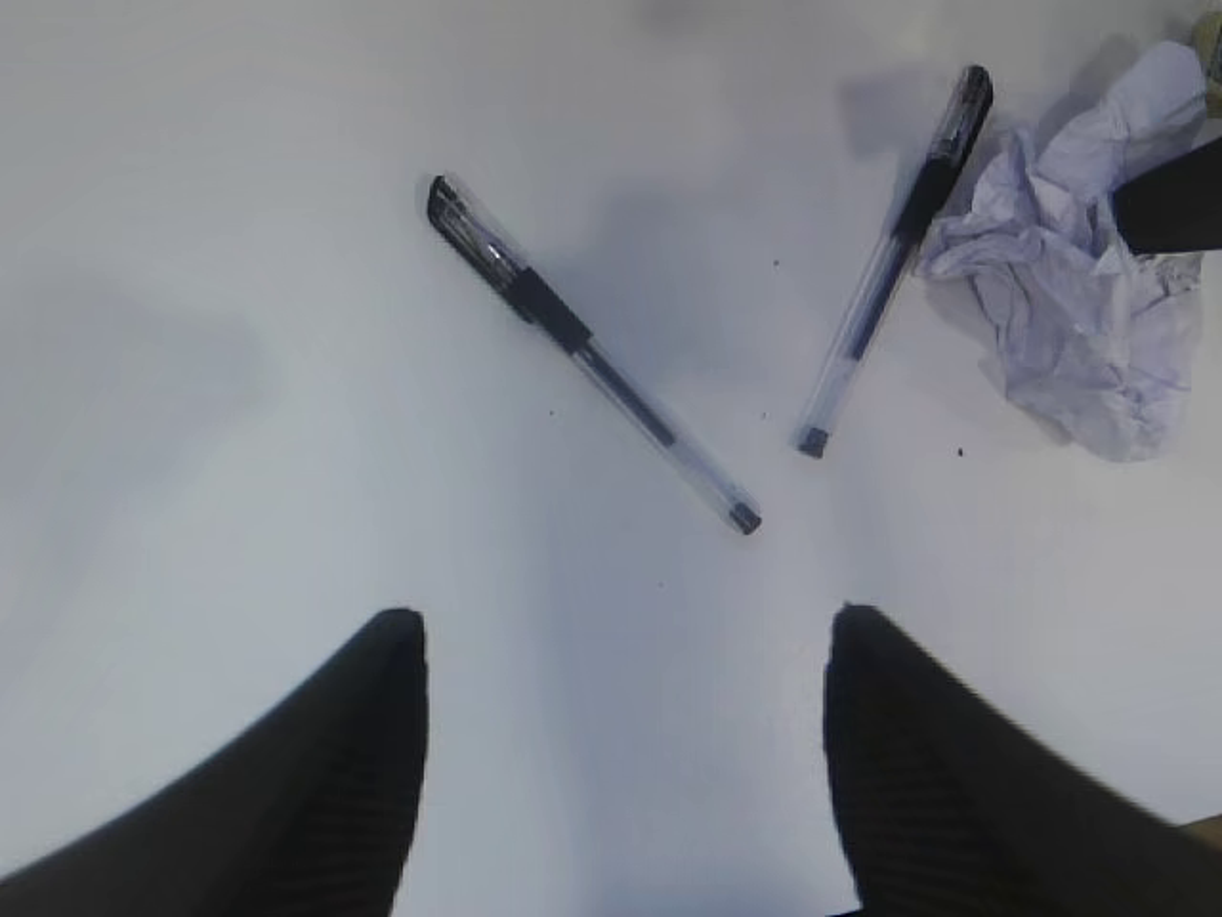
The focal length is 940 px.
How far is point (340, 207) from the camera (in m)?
0.294
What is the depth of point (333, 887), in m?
0.086
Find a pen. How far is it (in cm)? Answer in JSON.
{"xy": [464, 224], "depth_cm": 29.8}
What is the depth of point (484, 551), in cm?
29.9
